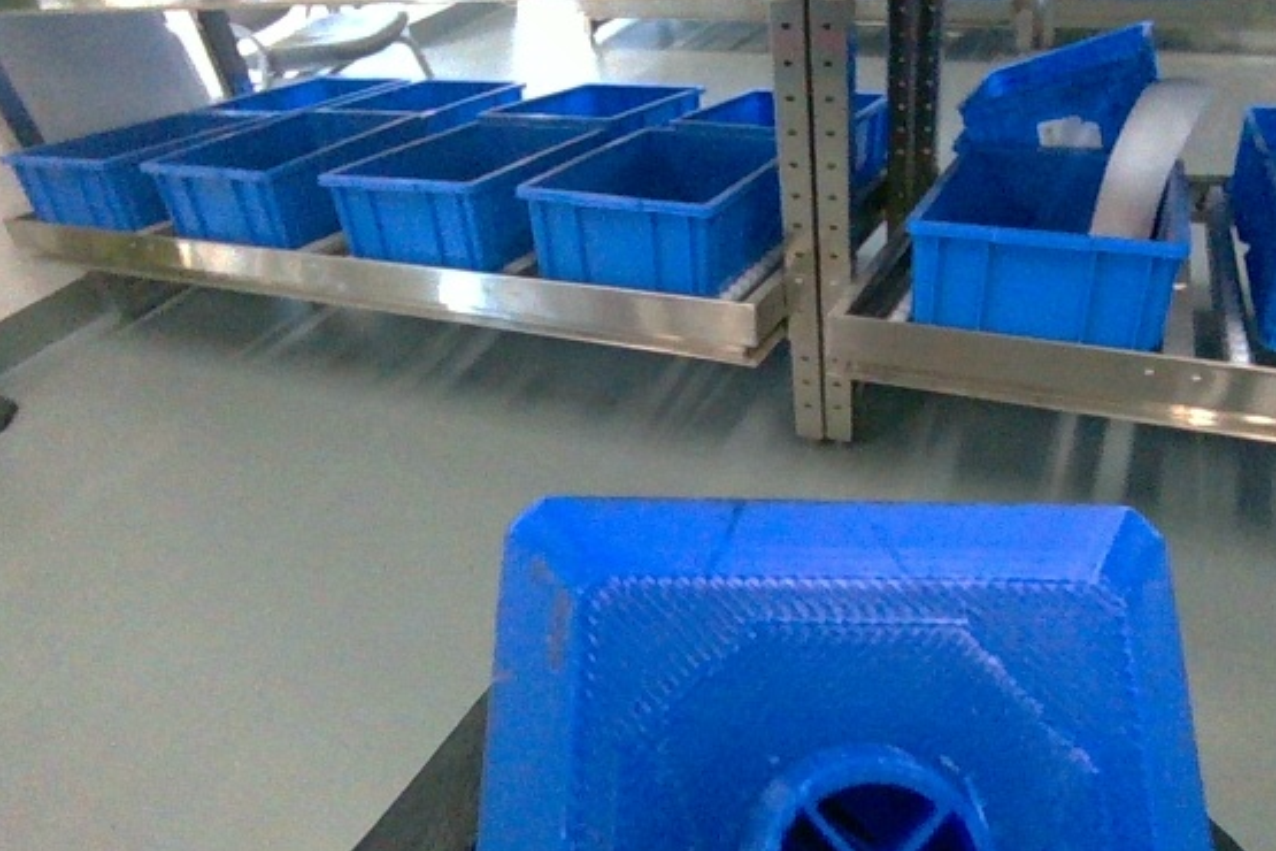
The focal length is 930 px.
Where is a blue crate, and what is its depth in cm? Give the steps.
Pixel: (798, 734)
Edge pixels: (488, 732), (1192, 732)
Apparent span = 1192 - 488 = 704 px
True span ≈ 4.9 cm
Distance from the camera = focal length × true span / apparent span = 930 × 4.9 / 704 = 6.5 cm
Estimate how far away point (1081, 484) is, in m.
1.610
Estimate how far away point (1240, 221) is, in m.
1.720
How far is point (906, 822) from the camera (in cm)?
6.3
